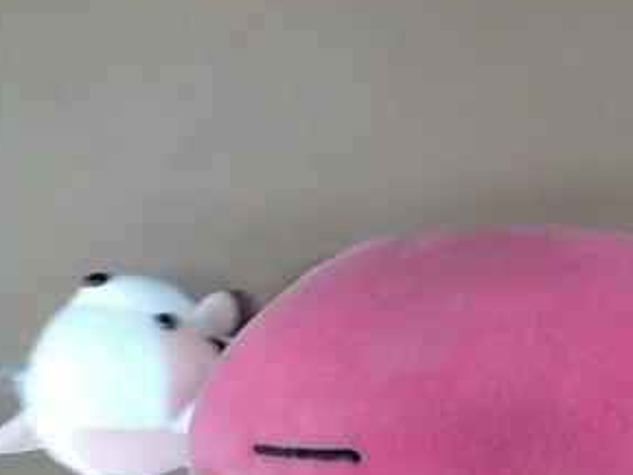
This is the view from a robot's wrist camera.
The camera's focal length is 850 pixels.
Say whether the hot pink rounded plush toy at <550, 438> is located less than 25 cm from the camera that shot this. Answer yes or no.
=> yes
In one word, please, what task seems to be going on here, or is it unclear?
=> Unclear
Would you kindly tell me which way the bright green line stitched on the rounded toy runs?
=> The line is black rather than green, and it runs roughly horizontally.
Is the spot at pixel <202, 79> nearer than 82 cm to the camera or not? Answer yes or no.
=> yes
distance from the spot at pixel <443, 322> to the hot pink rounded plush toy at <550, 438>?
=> The distance separating the spot at pixel <443, 322> and the hot pink rounded plush toy at <550, 438> is roughly 3.7 cm.
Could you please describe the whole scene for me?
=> Two soft plush toys lie side by side on a plain greyish-brown surface. One is a rounded hot pink plush with a short dark line on it, and the other is a white and pale pink plush with small dark spots. Both are partly cut off by the edges of the photo.
